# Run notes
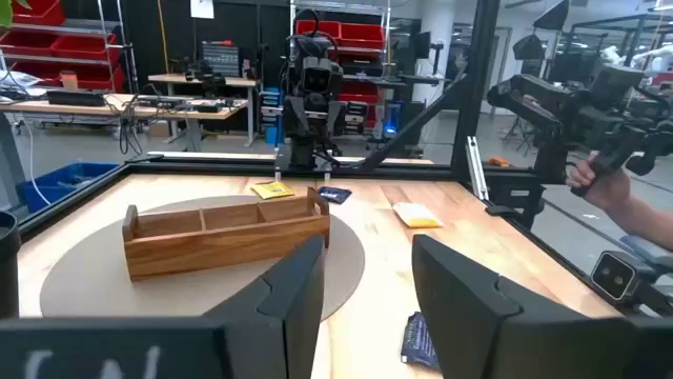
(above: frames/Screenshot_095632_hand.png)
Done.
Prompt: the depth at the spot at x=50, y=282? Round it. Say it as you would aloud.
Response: thirty-seven centimetres

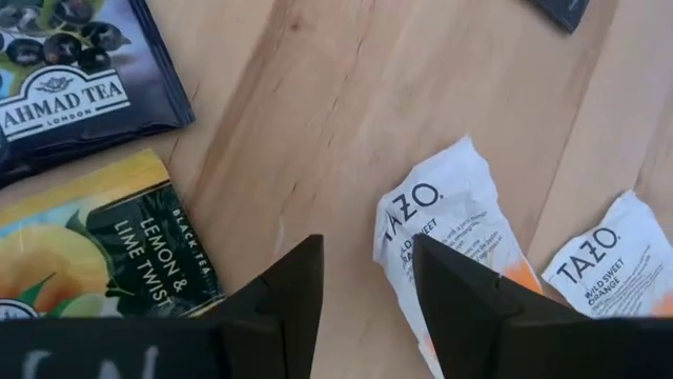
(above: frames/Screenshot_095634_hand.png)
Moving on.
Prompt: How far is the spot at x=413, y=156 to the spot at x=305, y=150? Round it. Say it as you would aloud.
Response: four centimetres

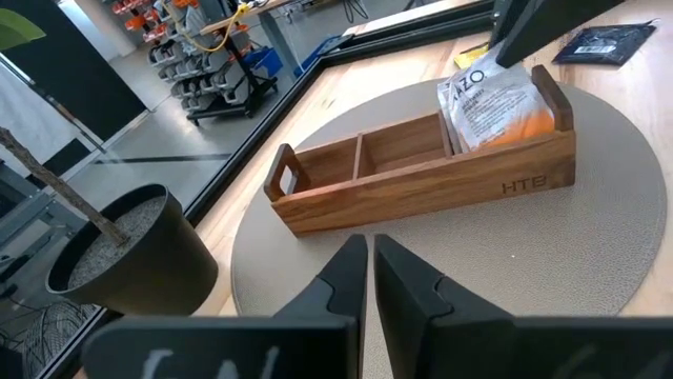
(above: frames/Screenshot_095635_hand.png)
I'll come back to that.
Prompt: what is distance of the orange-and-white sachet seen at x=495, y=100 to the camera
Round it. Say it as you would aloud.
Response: twenty-three centimetres

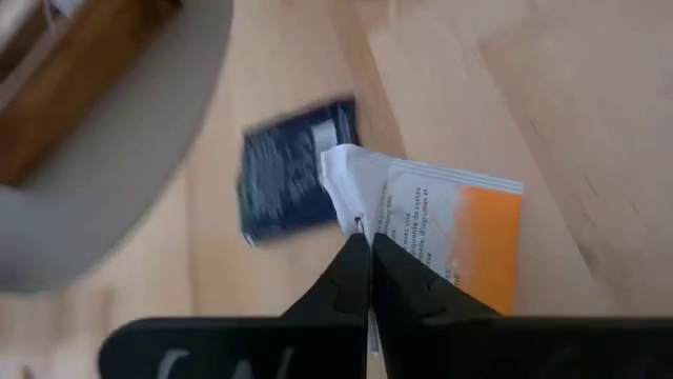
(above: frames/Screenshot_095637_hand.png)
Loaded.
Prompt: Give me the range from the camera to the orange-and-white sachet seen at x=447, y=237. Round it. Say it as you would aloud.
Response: ten centimetres

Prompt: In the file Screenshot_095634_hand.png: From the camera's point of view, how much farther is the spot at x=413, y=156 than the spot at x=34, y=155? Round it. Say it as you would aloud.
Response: four centimetres

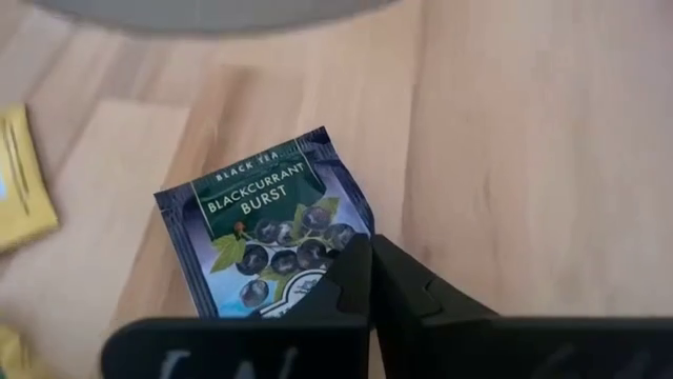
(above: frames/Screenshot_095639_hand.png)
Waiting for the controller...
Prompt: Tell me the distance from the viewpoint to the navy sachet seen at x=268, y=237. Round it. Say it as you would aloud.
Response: eleven centimetres

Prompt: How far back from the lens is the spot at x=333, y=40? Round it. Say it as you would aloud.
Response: sixteen centimetres

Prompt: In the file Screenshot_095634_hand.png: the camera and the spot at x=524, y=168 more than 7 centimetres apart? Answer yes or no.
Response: yes

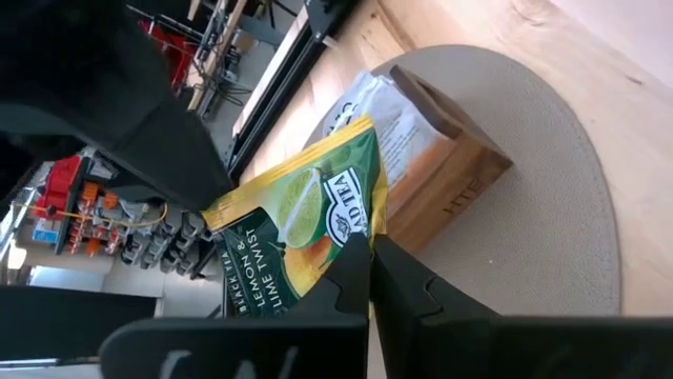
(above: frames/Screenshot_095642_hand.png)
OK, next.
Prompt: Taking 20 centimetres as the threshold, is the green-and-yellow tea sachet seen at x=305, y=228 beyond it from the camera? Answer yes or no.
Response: no

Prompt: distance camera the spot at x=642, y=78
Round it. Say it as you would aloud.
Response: sixteen centimetres

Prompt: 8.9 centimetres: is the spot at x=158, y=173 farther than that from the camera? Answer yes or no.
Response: yes

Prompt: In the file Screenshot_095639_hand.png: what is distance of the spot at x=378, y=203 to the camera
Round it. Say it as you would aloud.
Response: thirteen centimetres

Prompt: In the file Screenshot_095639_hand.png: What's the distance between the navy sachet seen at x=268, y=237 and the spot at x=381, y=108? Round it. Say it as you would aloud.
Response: seven centimetres

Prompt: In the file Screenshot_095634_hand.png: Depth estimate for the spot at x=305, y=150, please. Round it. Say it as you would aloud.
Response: twelve centimetres

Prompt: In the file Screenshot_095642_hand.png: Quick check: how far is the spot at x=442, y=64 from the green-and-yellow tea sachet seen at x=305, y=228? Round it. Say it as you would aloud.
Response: twenty-two centimetres

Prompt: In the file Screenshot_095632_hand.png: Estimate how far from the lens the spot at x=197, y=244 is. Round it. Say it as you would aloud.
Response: thirty-nine centimetres

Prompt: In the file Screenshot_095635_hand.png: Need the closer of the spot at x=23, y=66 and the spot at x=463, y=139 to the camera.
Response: the spot at x=463, y=139

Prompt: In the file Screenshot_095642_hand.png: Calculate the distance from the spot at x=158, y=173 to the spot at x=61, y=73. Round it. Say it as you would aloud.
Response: four centimetres

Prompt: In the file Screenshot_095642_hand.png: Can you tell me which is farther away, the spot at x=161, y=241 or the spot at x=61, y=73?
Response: the spot at x=161, y=241

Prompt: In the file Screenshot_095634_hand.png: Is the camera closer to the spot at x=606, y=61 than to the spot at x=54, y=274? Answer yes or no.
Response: no

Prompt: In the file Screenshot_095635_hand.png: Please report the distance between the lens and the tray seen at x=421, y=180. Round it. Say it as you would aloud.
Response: twenty-seven centimetres

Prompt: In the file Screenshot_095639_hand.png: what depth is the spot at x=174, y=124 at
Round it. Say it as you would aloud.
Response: fourteen centimetres

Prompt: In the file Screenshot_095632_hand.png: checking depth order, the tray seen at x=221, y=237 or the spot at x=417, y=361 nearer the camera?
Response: the spot at x=417, y=361

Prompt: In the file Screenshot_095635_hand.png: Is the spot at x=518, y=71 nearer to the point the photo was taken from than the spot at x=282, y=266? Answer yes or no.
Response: yes

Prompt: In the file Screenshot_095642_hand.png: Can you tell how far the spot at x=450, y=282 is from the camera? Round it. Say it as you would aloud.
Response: twenty-two centimetres

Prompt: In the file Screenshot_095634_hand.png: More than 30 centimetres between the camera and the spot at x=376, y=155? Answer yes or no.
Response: no

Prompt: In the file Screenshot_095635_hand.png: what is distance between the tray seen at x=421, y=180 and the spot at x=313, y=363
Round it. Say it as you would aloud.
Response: twenty-four centimetres

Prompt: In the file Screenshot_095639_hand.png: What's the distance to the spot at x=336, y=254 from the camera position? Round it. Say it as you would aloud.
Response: eleven centimetres

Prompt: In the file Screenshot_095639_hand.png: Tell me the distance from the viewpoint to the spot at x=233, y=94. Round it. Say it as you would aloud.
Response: fifteen centimetres

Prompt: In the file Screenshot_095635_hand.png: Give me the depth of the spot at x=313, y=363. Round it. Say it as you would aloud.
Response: four centimetres

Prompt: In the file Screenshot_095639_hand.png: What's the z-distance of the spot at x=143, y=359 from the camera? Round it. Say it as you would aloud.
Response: four centimetres

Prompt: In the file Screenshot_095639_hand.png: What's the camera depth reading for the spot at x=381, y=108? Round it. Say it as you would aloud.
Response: fourteen centimetres

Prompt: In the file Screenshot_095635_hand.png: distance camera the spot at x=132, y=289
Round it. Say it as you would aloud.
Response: twenty-eight centimetres

